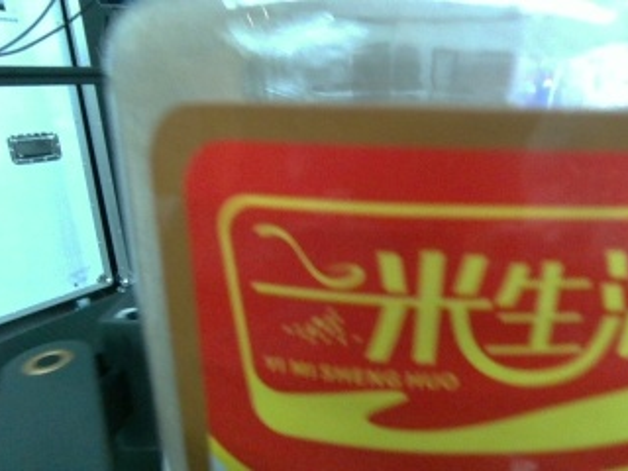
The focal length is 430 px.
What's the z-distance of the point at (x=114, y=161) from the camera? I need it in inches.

approximately 72in

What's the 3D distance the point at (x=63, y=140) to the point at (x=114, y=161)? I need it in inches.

approximately 8in

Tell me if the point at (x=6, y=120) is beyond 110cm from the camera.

yes

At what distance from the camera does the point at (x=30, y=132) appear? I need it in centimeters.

approximately 161cm

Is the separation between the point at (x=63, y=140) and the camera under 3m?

yes

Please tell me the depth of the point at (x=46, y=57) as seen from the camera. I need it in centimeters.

approximately 158cm

